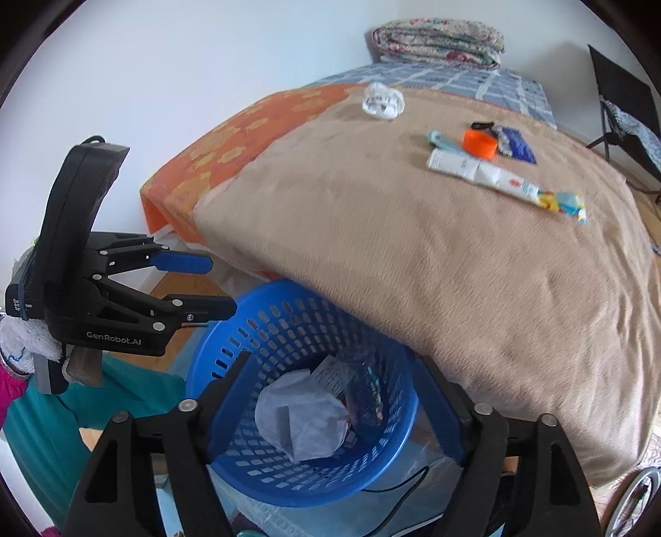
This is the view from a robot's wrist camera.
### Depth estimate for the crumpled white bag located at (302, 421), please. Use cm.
35.7 cm.

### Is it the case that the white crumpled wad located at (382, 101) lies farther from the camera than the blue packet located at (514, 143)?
Yes.

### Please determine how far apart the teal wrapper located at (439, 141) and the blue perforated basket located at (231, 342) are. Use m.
0.388 m.

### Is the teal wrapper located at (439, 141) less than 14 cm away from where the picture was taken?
No.

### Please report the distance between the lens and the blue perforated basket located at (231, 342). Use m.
0.311 m.

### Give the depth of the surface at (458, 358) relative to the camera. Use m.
0.159 m.

